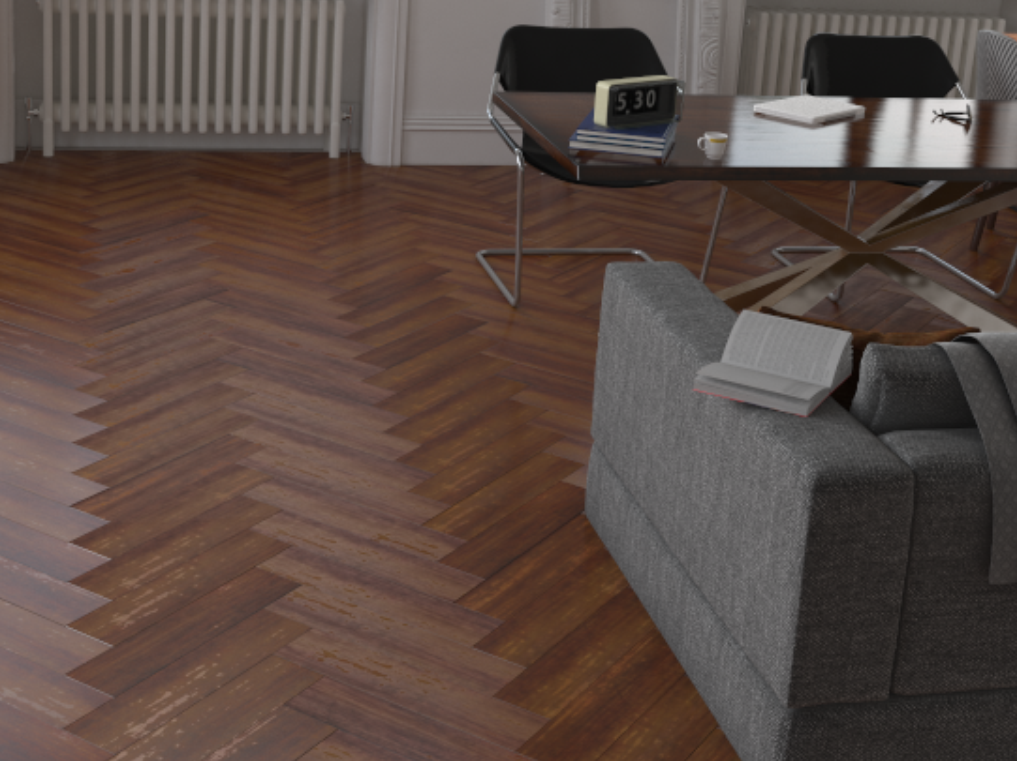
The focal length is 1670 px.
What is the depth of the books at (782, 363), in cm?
320.6
